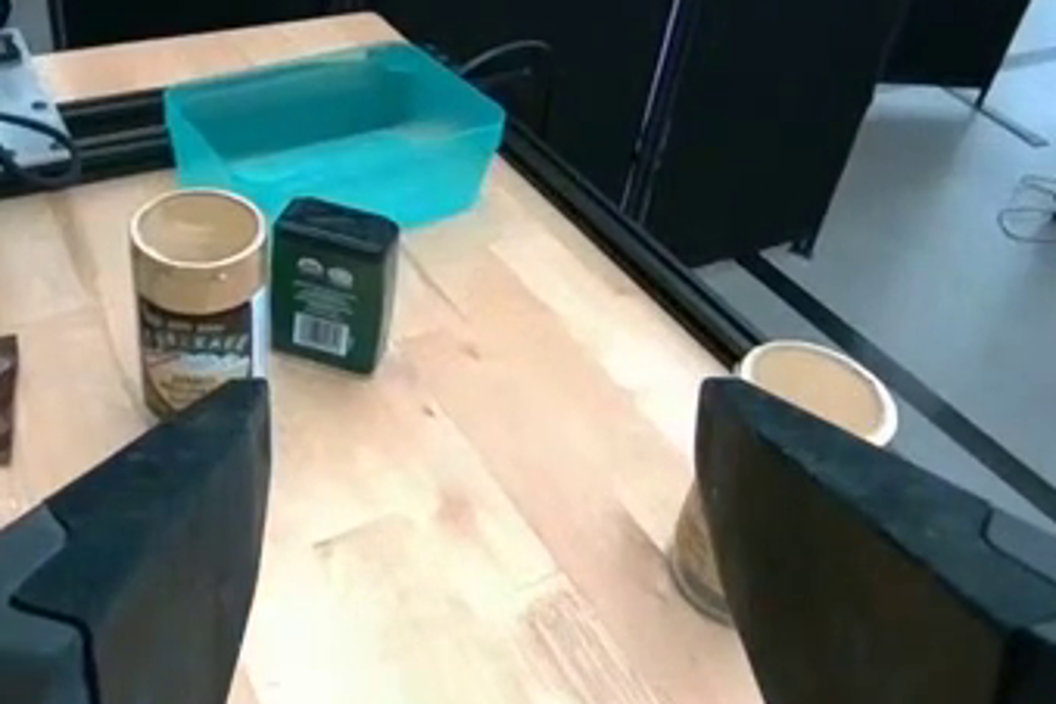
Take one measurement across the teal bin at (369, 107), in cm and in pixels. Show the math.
Physical span: about 19.6 cm
Edge pixels: (172, 135), (499, 135)
Span in pixels = 499 - 172 = 327 px
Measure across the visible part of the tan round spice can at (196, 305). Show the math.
Physical span: about 5.4 cm
Edge pixels: (138, 305), (266, 305)
Span in pixels = 266 - 138 = 128 px
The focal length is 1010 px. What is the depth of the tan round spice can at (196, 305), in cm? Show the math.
Distance = focal length * physical span / span in pixels = 1010 * 5.4 / 128 = 42.6 cm
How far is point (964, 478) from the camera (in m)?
1.626
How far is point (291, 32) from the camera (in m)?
0.846
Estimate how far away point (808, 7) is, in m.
1.676
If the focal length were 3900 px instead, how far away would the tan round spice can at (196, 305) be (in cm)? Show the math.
Distance = focal length * physical span / span in pixels = 3900 * 5.4 / 128 = 164.5 cm
